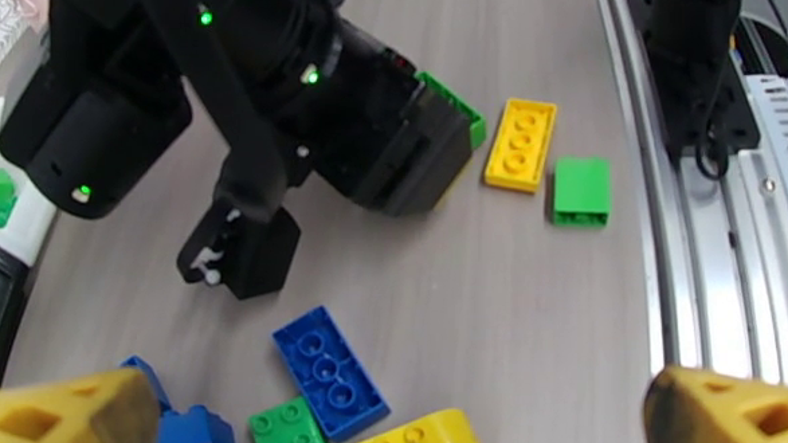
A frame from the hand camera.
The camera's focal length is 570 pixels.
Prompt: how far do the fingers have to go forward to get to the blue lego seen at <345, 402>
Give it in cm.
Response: 10.5

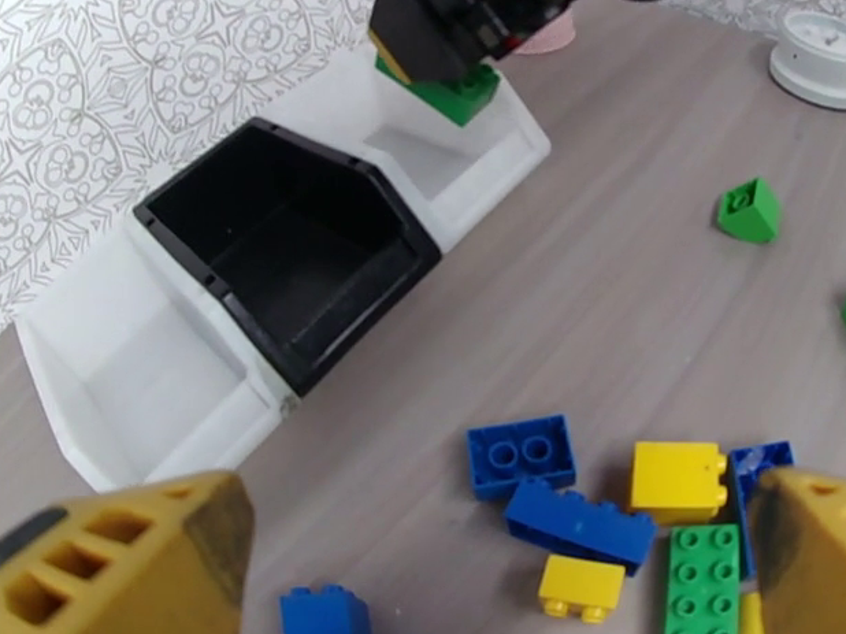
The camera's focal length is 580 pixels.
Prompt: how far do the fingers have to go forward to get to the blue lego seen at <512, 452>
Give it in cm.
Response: 12.5

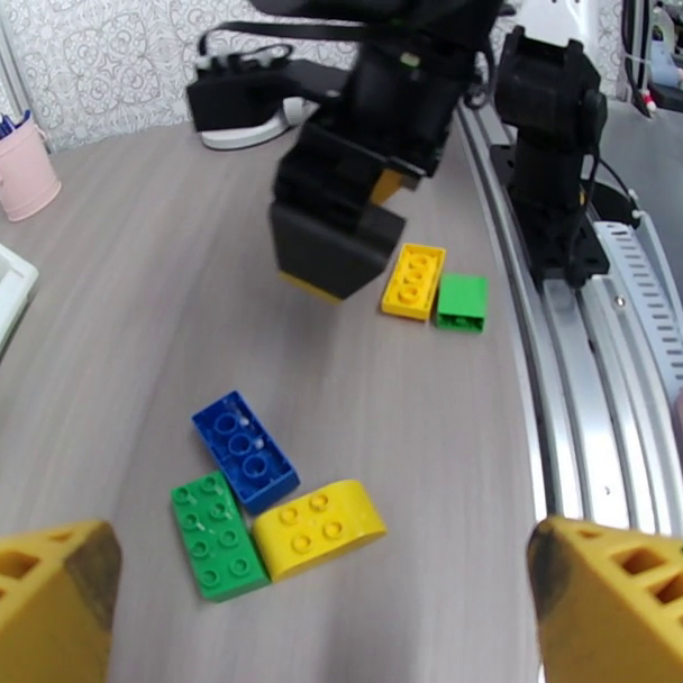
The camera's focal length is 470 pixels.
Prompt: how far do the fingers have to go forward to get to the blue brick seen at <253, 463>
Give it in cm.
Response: 12.1

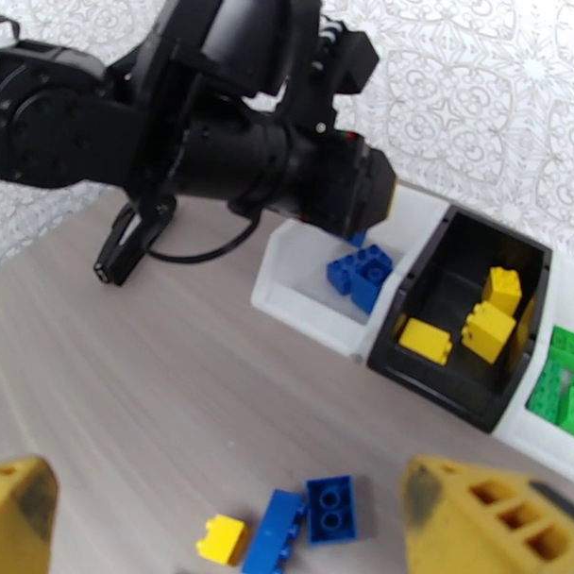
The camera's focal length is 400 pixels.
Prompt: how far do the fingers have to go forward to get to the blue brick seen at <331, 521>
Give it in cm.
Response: 7.1

